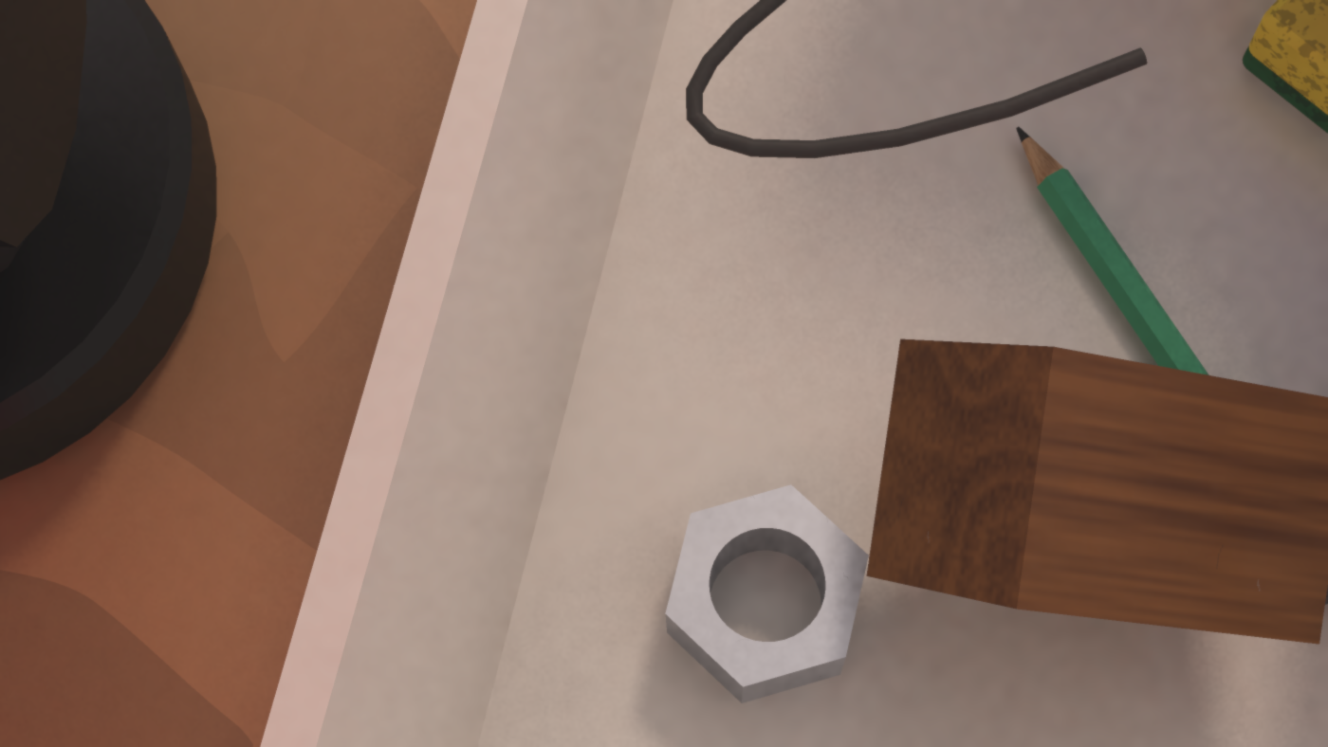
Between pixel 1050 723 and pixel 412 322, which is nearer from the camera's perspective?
pixel 412 322

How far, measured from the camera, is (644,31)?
50.5cm

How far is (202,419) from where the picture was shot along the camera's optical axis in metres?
0.517

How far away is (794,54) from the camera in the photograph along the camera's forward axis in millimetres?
539

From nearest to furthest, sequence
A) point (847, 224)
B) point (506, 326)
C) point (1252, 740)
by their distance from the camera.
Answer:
point (506, 326)
point (1252, 740)
point (847, 224)

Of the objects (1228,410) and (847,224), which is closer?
(1228,410)

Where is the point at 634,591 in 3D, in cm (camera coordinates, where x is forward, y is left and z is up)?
(50.0, 0.7, -4.7)

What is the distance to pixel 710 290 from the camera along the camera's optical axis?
521 millimetres

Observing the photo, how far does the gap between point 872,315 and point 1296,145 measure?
10.7 cm

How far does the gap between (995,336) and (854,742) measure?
9.8cm

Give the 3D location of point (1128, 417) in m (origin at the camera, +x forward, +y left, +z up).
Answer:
(0.428, -0.087, -0.008)

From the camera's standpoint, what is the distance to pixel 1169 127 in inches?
20.92

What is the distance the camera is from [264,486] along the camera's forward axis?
512 mm

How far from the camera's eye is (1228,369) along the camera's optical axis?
51.3 cm

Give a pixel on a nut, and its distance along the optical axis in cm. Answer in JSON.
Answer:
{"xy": [793, 537], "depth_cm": 48.5}

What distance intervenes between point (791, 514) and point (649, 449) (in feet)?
0.138

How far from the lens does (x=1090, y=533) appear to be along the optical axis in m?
0.425

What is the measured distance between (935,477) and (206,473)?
16.9cm
